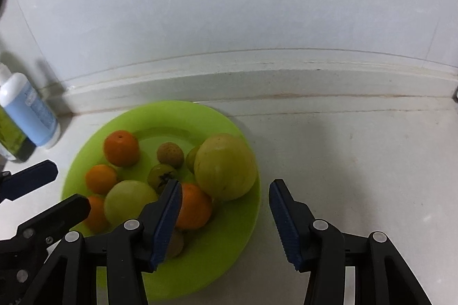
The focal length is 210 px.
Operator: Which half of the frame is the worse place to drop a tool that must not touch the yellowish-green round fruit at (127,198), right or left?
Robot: left
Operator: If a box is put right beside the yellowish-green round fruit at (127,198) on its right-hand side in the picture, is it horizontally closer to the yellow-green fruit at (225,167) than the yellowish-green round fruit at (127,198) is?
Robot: yes
